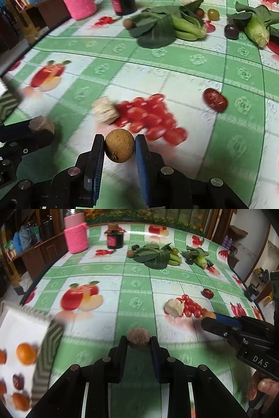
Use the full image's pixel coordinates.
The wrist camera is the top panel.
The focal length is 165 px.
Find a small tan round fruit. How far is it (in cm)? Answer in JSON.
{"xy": [119, 145], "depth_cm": 11.1}
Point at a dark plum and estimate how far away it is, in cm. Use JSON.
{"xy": [231, 32], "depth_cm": 19.9}
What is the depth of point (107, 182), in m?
0.135
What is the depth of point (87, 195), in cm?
6.6
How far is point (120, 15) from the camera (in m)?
0.363
